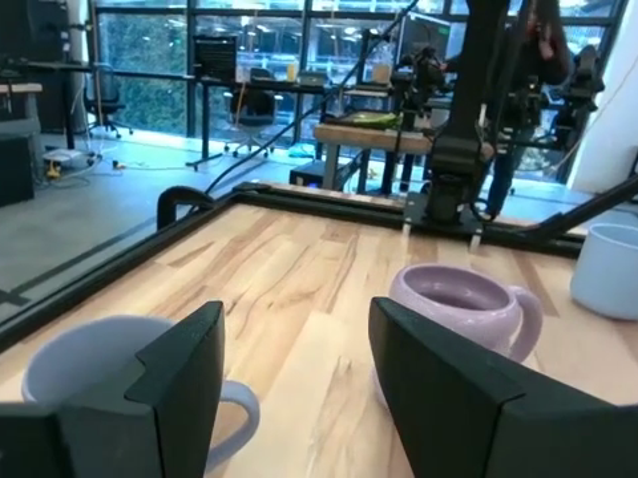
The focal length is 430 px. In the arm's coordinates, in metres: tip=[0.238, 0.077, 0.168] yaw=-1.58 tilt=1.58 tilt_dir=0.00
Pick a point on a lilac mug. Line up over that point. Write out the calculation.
Lilac mug: pixel (456, 296)
Spot straight below the gripper: below the picture
Error right in the picture ≈ 0.145 m
Error up in the picture ≈ 0.193 m
Picture right, in the arm's axes = (cos(yaw), sin(yaw)) = (cos(-1.58), sin(-1.58)) = (-0.009, -1.000)
Picture up, in the arm's axes = (-sin(yaw), cos(yaw)) = (1.000, -0.009)
Move = error right · picture right + error up · picture up = 0.145 · (-0.009, -1.000) + 0.193 · (1.000, -0.009) = (0.192, -0.147) m
New position = tip + move = (0.238, 0.077) + (0.192, -0.147) = (0.430, -0.070) m
Distance to move = √(0.192² + (-0.147)²) = 0.242 m
Lined up before the move (within 0.02 m)? 0.242 ≥ 0.02, so no
